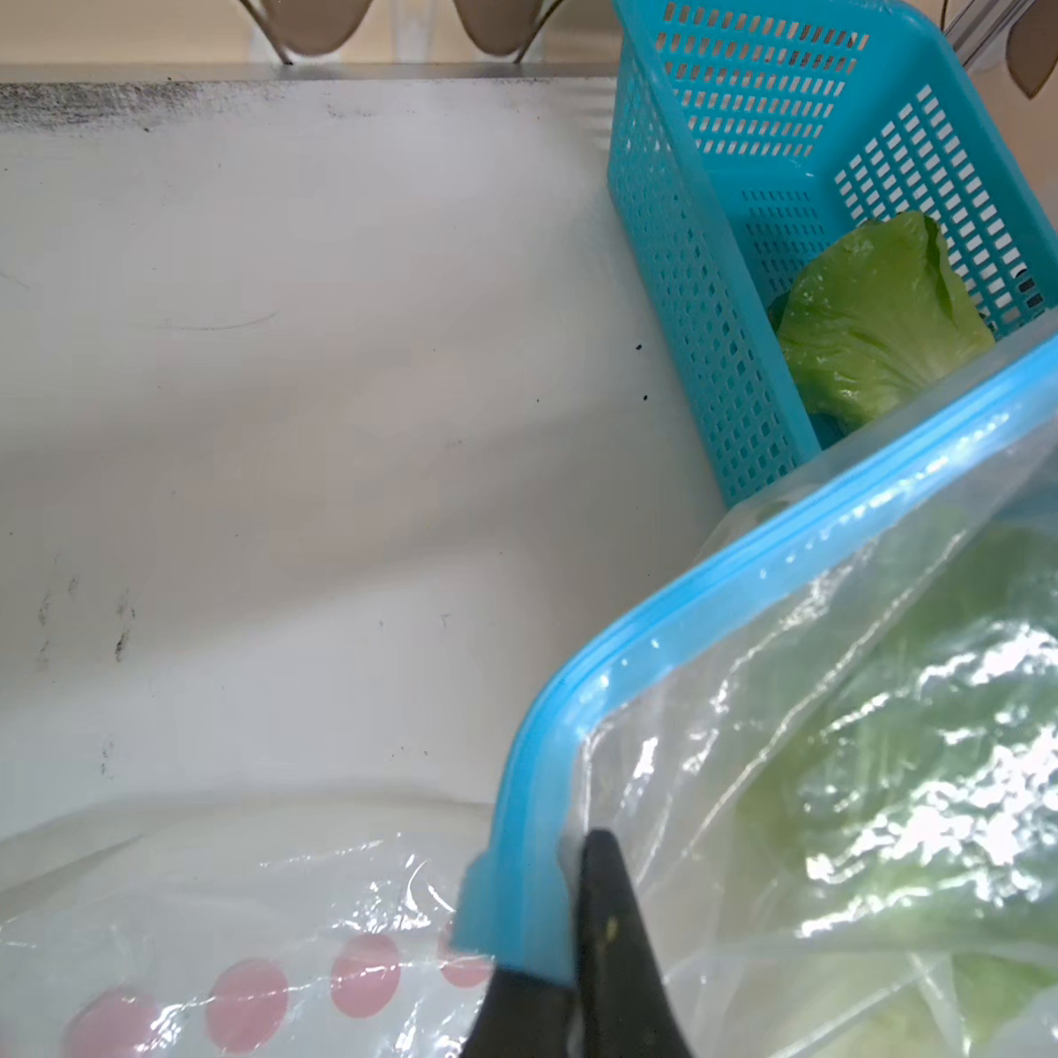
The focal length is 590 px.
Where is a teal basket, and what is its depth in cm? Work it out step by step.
Position in the image: (800, 115)
Edges: (641, 271), (972, 87)
Span in the image = sqrt((972 - 641)**2 + (271 - 87)**2) = 379 px
True span ~ 25.5 cm
Distance from the camera = focal length * true span / span in the image = 590 * 25.5 / 379 = 39.7 cm
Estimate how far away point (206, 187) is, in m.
0.313
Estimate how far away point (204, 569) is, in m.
0.253
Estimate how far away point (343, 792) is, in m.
0.243
